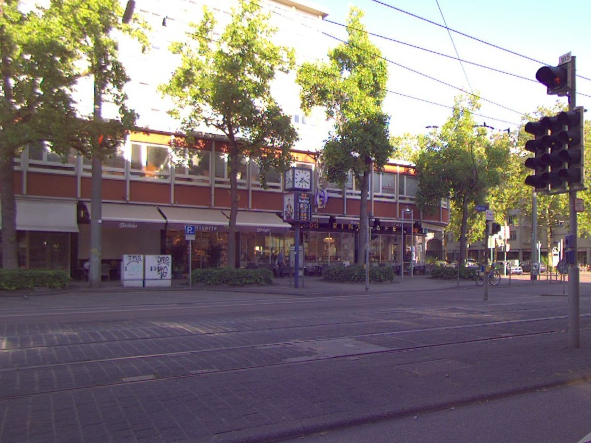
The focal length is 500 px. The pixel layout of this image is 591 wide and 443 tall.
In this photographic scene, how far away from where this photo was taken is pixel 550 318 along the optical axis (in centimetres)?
1003

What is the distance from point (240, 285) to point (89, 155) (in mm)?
8479

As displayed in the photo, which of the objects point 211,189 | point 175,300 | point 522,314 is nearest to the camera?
point 522,314

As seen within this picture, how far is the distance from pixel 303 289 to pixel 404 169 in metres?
18.2

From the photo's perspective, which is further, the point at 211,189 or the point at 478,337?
the point at 211,189

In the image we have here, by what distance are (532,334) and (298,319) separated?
183 inches

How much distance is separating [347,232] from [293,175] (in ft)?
44.3

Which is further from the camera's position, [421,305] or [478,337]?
[421,305]

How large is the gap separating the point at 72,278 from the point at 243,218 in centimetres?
898

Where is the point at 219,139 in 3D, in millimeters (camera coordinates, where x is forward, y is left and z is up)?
(29739, 4292, 4541)

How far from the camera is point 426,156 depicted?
3235 centimetres

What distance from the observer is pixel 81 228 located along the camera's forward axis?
2802cm

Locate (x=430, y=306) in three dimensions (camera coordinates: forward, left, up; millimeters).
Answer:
(12998, -3647, -2192)

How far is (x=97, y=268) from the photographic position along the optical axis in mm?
22783

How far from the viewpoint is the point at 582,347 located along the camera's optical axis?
668 cm

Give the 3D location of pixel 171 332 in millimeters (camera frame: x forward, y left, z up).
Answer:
(8782, 2123, -1853)

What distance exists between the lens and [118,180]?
2716 centimetres

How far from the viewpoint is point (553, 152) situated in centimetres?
699

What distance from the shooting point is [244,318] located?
1055 centimetres

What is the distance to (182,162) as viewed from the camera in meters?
28.8

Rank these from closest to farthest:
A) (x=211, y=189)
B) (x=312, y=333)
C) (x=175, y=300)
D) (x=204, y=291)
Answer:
(x=312, y=333)
(x=175, y=300)
(x=204, y=291)
(x=211, y=189)

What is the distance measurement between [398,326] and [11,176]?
72.8 feet
